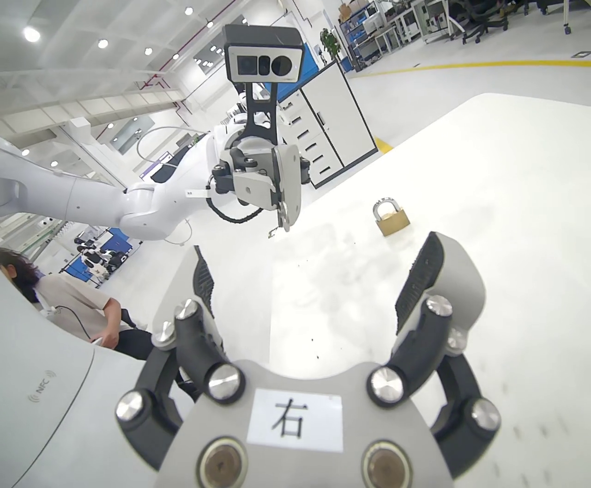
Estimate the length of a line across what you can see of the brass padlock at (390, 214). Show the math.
Real size ≈ 4.1 cm
Endpoints: (376, 221), (402, 209)
Size in the image = √((402 - 376)² + (221 - 209)²) = 29 px
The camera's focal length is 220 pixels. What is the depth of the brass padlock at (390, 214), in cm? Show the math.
Distance from the camera = focal length · real size / size in the image = 220 · 4.1 / 29 = 31.1 cm
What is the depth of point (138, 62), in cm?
458.3
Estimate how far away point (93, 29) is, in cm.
313.5
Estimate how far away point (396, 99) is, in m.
2.999
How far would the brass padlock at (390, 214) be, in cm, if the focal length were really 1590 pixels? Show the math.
Distance from the camera = focal length · real size / size in the image = 1590 · 4.1 / 29 = 224.8 cm
